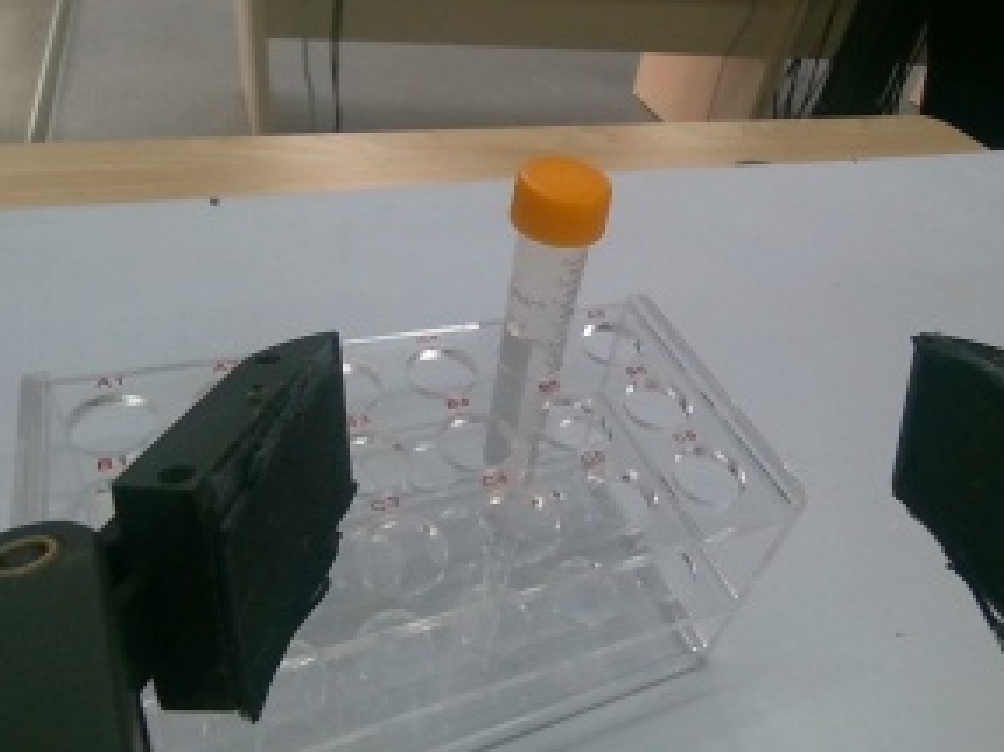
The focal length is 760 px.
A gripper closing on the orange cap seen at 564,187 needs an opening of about 1.9 cm.
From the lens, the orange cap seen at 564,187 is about 16.0 cm away.
